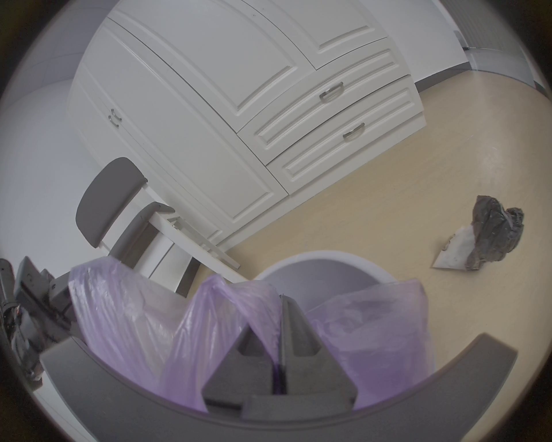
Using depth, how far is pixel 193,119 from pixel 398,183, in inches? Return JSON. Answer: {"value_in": 32.5}
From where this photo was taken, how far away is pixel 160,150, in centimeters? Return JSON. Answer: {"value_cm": 56.9}
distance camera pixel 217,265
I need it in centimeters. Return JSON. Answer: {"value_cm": 32.8}
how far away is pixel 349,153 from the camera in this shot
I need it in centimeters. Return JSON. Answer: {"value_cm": 57.9}
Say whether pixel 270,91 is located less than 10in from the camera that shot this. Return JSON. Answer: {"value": false}
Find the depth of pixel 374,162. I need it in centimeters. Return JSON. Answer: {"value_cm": 56.6}
